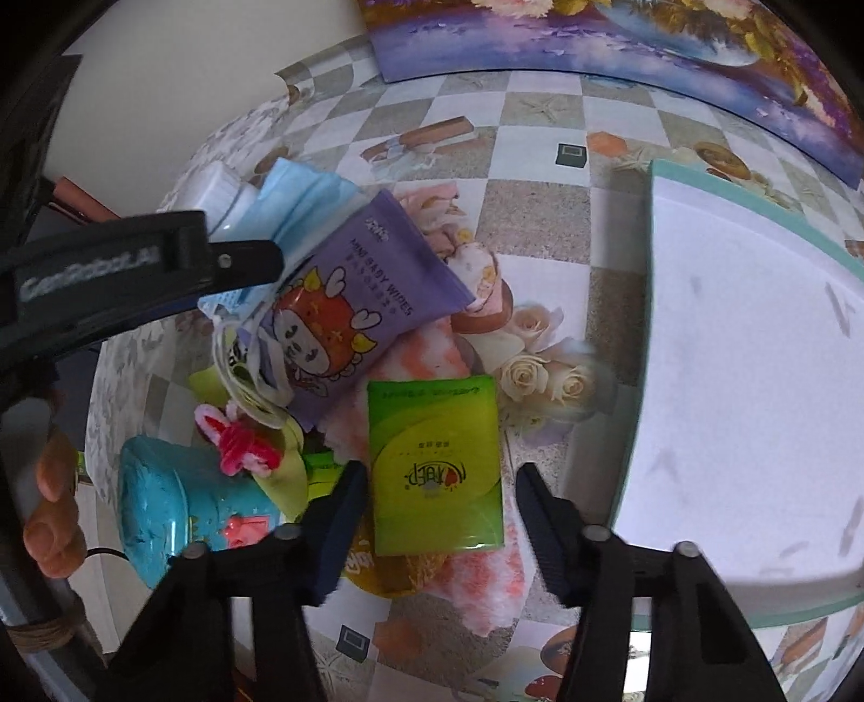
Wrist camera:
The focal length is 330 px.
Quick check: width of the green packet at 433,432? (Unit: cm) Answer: 4.4 cm.
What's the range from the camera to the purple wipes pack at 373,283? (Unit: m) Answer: 0.127 m.
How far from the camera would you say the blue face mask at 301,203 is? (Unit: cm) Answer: 13.0 cm.
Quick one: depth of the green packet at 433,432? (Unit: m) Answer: 0.111 m.
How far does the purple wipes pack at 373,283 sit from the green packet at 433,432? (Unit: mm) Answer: 63 mm.
